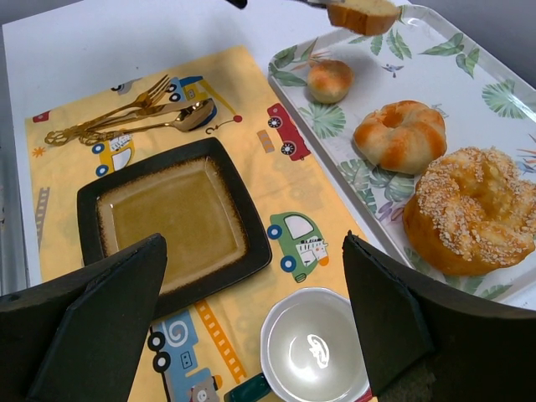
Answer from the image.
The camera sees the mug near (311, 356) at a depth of 12.5 inches.
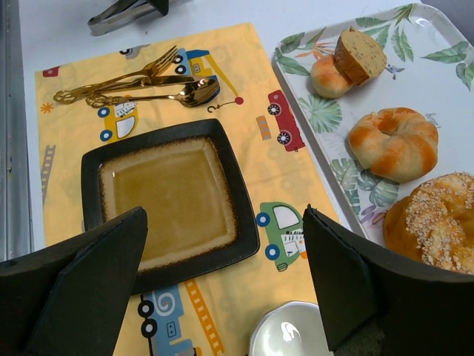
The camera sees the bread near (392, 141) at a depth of 14.1 inches.
